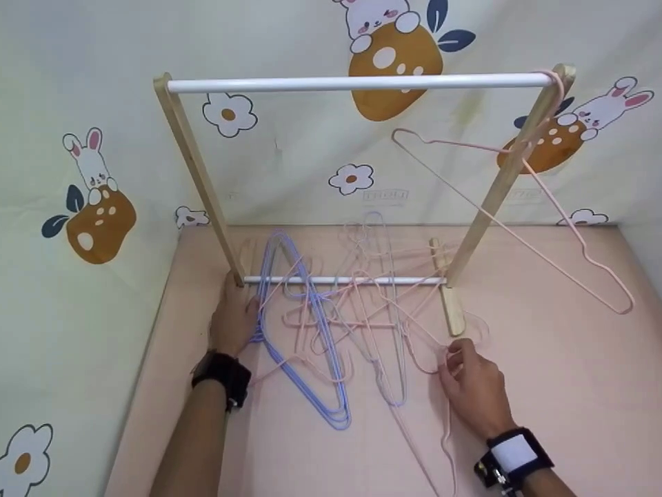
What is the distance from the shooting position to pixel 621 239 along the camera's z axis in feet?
2.741

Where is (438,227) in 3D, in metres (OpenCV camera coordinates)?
(0.247, -0.047, 0.845)

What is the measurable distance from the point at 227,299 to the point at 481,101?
0.532m

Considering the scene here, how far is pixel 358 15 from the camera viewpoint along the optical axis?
17.69 inches

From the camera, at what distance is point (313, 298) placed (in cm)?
70.4

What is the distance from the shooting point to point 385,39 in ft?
1.563

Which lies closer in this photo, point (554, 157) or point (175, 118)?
point (175, 118)

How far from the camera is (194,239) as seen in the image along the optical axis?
2.721ft

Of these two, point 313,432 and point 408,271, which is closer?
point 313,432

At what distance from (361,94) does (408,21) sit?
10.8 centimetres

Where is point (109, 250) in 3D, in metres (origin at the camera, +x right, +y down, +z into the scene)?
(-0.350, 0.003, 0.549)

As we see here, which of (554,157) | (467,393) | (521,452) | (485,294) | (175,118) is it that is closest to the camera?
(175,118)

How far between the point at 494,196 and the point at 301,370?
429mm

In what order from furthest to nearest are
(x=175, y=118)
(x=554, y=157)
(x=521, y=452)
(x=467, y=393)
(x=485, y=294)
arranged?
(x=485, y=294) > (x=554, y=157) > (x=467, y=393) > (x=521, y=452) > (x=175, y=118)

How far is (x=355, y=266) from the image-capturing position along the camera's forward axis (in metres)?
0.781

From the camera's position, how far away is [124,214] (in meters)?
0.567

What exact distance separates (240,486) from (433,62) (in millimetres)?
659

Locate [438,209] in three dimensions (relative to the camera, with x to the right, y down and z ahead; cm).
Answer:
(23.5, -8.5, 80.1)

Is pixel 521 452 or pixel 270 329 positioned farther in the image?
pixel 270 329

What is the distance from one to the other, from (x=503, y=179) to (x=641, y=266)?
52.4cm

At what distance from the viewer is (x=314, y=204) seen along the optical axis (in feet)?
2.507

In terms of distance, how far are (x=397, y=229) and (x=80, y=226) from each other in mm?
616

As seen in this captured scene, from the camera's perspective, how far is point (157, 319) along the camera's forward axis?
0.706m
